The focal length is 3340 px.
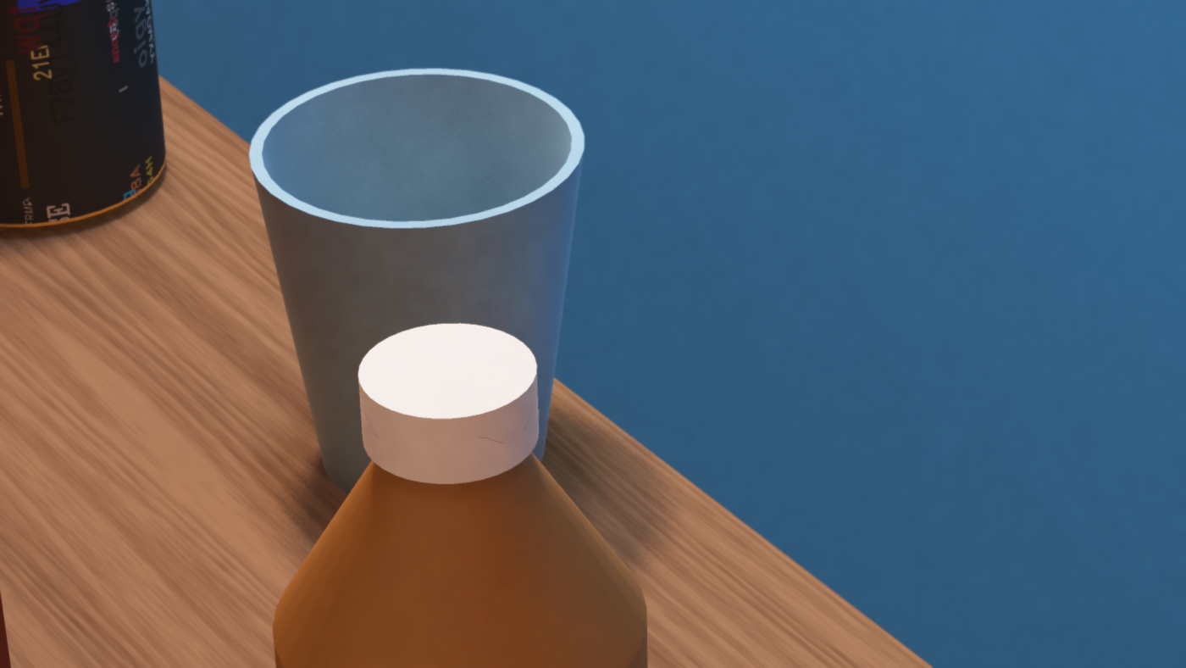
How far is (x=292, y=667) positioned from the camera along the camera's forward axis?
1.889 ft

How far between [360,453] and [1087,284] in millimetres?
355

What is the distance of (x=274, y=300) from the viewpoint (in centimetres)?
91.4

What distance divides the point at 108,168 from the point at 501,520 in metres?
0.408

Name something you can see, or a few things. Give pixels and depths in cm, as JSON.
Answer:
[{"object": "cup", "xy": [415, 267], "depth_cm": 77.6}]

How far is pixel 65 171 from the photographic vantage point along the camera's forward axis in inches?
36.87

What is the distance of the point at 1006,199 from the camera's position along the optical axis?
1116 millimetres

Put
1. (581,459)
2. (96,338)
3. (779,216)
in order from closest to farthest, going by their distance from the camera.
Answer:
1. (581,459)
2. (96,338)
3. (779,216)

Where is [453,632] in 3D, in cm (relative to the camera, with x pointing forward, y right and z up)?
(56.1, -2.3, -5.0)

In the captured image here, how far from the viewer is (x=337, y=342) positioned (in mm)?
797

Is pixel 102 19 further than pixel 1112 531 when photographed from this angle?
No

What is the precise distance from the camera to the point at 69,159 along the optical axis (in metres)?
0.935

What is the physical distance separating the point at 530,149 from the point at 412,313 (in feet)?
0.218

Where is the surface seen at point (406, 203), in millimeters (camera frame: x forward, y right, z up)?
(847, -47, 33)

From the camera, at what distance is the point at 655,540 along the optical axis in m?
0.813

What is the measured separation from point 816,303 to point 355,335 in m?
0.463

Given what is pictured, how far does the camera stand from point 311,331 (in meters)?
0.803

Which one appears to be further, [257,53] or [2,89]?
[257,53]
